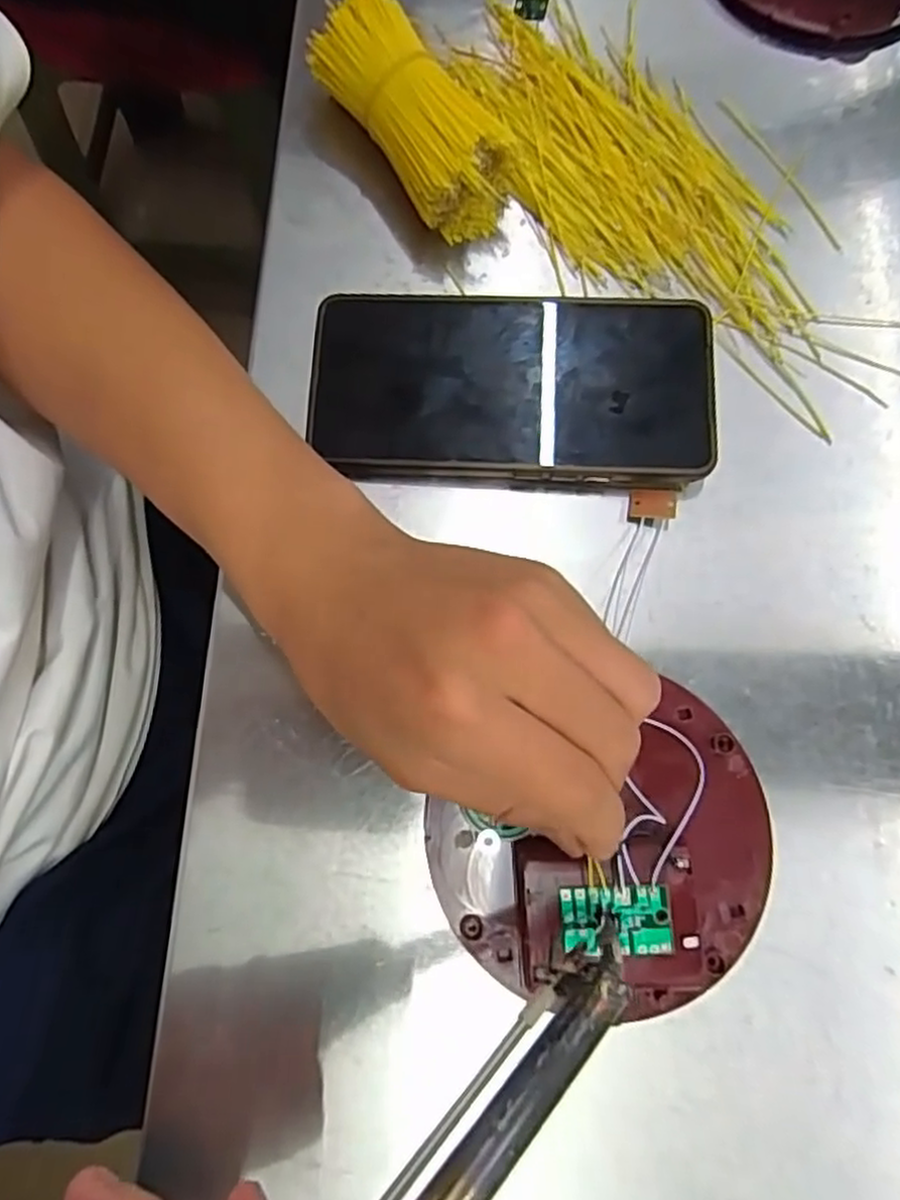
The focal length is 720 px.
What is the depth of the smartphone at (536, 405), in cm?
29.8
